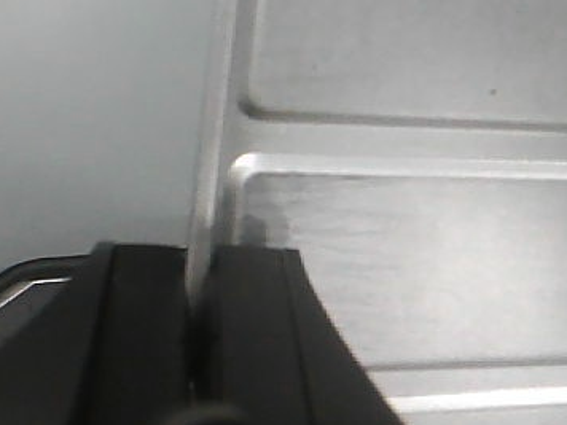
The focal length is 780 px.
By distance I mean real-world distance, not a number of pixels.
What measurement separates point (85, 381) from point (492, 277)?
10.2 cm

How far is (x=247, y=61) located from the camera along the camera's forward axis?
143mm

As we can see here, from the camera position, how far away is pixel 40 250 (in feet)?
3.38

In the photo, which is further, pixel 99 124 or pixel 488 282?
pixel 99 124

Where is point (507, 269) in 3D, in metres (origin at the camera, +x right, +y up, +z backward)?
(0.044, -0.011, -0.166)

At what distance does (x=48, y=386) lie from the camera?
0.268 feet

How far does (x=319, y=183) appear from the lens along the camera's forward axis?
0.501 ft

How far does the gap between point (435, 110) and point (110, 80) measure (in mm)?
854

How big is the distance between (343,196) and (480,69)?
0.122ft

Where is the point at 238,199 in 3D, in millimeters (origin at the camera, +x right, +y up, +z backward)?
(-8, 2, -148)

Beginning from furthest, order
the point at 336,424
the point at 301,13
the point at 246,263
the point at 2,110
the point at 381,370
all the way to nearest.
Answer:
the point at 2,110 → the point at 381,370 → the point at 301,13 → the point at 246,263 → the point at 336,424

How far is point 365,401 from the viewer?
90mm

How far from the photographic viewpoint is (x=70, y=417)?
0.08 m

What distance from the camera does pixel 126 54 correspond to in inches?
38.30

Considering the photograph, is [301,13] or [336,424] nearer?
[336,424]

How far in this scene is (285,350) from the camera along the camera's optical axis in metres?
0.10

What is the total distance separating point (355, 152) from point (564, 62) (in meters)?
0.05

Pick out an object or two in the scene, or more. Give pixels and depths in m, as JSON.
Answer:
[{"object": "tray", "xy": [453, 102], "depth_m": 0.161}]
